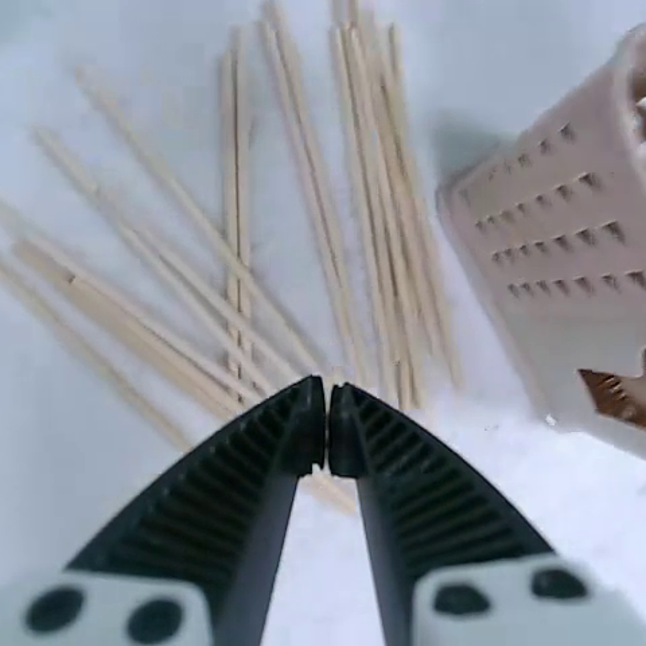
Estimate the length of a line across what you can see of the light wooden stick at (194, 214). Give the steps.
Physical span ~ 17.1 cm
Edges: (79, 70), (321, 372)
Apparent span = sqrt((321 - 79)**2 + (372 - 70)**2) = 387 px
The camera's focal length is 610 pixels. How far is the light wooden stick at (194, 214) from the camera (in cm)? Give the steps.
Distance from the camera = focal length * physical span / apparent span = 610 * 17.1 / 387 = 27.0 cm
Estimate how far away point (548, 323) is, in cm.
25.1
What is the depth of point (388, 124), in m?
0.28
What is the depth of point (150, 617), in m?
0.07
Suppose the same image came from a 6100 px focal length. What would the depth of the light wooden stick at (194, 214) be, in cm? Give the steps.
Distance from the camera = focal length * physical span / apparent span = 6100 * 17.1 / 387 = 269.5 cm
